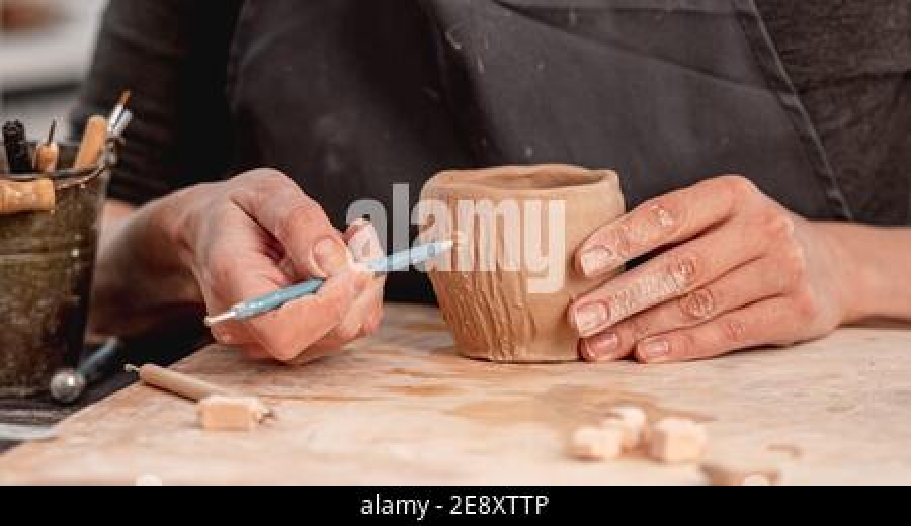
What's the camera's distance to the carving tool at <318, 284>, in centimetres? 121.6 centimetres
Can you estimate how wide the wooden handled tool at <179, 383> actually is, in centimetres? 1.0 centimetres
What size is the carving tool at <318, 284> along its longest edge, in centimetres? 14.0 centimetres
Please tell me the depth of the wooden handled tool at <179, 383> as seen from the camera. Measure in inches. 47.4 inches
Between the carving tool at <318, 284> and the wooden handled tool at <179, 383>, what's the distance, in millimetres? 92 millimetres
